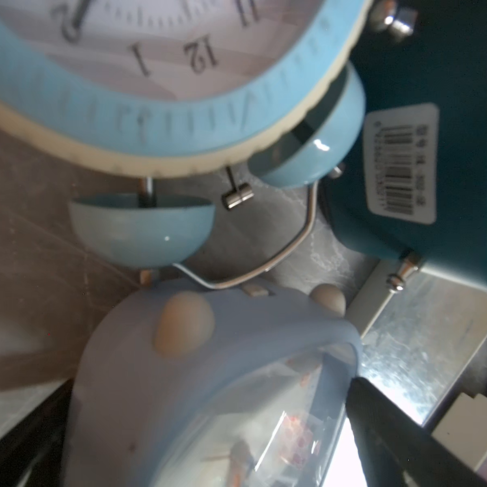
Does the extended centerline of the gripper come within 40 millimetres of the alarm clock located at (x=468, y=190)?
No
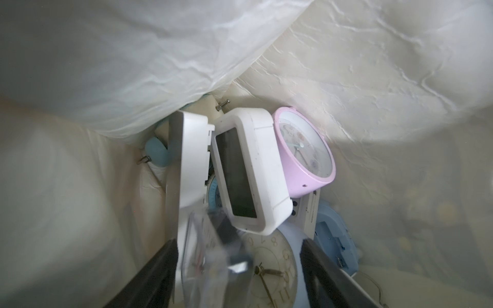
Does the extended centerline of the gripper come within 30 millimetres of the clock located at (x=307, y=158)?
No
